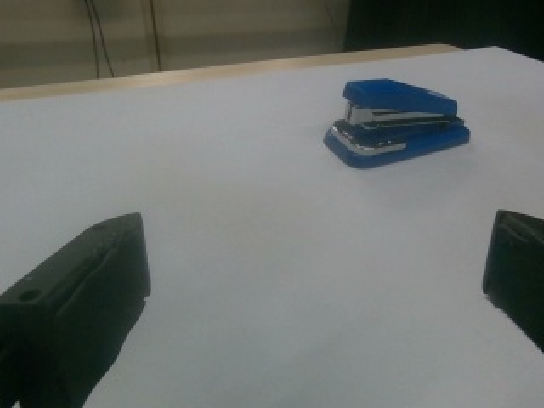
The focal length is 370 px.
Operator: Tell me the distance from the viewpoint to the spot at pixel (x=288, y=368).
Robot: about 6.4in
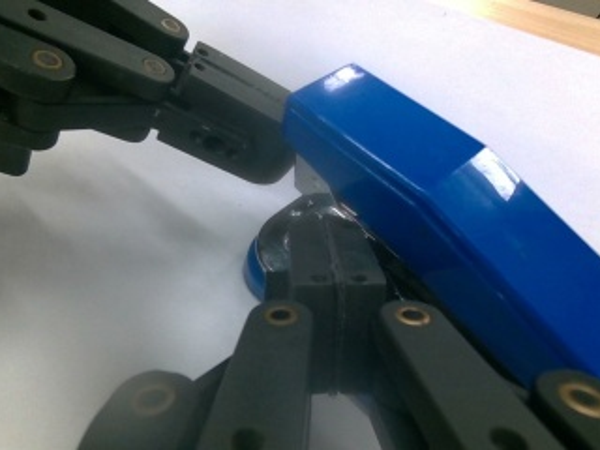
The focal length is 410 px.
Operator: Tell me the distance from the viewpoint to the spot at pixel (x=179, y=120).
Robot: about 3.9in
